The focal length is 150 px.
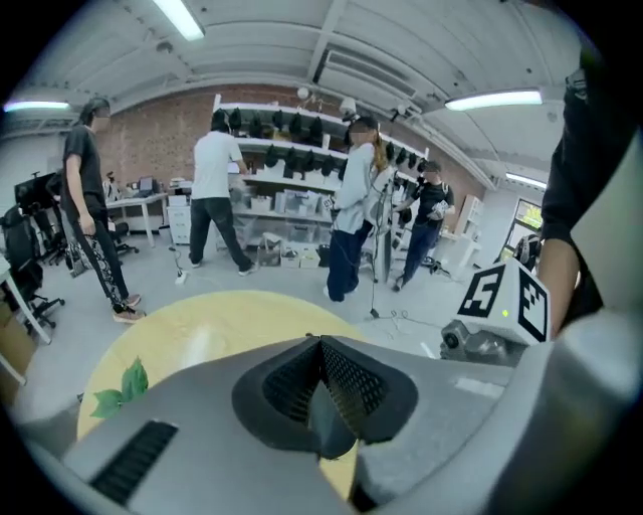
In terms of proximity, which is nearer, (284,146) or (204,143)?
(204,143)

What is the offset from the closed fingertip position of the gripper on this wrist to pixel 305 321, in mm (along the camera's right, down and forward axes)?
(-41, 89, 228)

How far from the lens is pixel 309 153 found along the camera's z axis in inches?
63.09

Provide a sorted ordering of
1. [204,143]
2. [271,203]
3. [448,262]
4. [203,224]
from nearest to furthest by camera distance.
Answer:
[204,143], [203,224], [271,203], [448,262]

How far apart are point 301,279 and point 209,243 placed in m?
1.698

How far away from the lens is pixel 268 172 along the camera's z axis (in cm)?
166.1

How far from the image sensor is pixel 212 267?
5.390 feet

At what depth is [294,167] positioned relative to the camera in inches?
66.61

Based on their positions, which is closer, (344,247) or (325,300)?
(344,247)

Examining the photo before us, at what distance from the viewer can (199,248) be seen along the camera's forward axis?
4.850 ft

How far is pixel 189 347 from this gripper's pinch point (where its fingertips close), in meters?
0.298

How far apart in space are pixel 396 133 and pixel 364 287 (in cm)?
283.8

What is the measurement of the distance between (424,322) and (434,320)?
160 mm

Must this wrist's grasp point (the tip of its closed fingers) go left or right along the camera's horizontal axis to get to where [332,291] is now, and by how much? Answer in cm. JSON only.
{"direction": "right", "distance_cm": 10.3}

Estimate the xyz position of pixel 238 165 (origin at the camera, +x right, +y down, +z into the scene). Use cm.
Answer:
(-84.6, -98.5, 131.8)

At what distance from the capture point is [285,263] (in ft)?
6.209

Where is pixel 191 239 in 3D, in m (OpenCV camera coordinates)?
(-1.440, -0.227, 1.396)

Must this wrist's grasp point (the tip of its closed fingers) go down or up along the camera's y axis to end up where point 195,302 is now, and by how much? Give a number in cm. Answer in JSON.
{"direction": "down", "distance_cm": 5.1}

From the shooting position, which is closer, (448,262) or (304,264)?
(304,264)

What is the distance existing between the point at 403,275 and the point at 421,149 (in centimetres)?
269.7

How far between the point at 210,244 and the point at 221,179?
1.370 metres

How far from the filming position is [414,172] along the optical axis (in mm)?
2192

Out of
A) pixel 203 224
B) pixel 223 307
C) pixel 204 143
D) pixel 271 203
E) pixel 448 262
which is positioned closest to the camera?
pixel 223 307

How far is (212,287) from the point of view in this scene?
135.5cm

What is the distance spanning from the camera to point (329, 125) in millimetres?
1591

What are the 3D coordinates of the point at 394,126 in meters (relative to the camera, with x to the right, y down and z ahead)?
(1.355, -2.450, 2.075)

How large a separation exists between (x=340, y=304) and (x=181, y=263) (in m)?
2.052
